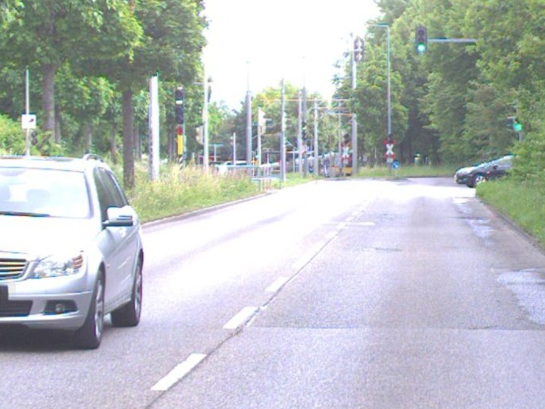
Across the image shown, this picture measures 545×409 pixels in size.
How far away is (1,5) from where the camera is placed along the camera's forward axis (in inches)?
1436

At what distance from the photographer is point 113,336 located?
830 inches

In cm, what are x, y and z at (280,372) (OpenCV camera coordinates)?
(5, 115, 1879)

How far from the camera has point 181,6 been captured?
60135mm

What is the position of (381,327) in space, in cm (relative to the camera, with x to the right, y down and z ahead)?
(95, 106, 2345)

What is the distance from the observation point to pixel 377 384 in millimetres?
17894

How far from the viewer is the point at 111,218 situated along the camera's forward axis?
2172cm

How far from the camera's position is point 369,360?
19.6 meters

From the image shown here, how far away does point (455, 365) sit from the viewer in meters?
19.4

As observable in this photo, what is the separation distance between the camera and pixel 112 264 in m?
20.9

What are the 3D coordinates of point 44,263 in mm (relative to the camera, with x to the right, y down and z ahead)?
(-1724, 449, 20694)

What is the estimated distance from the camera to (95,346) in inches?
815
